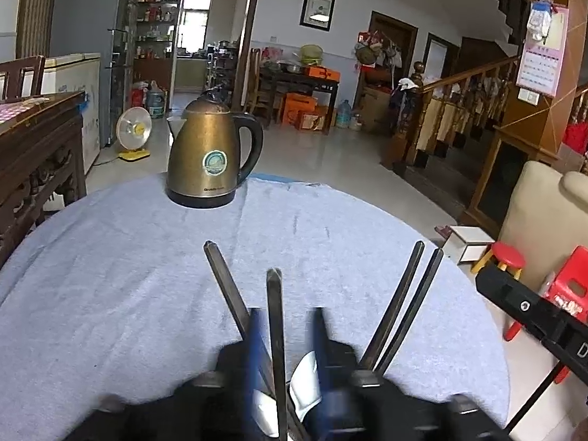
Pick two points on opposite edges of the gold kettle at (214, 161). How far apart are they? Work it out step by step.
True size: about 21.2 cm
Endpoints: (214, 207), (215, 101)
Size in the image = sqrt((215 - 214)^2 + (207 - 101)^2) = 106 px
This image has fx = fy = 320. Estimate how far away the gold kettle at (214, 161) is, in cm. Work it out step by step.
Distance = focal length * true size / size in the image = 320 * 21.2 / 106 = 64.0 cm
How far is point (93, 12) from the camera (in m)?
1.811
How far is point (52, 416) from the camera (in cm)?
21.9
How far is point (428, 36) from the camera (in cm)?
425.7
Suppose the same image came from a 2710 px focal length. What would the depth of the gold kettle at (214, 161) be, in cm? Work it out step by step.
Distance = focal length * true size / size in the image = 2710 * 21.2 / 106 = 542.0 cm
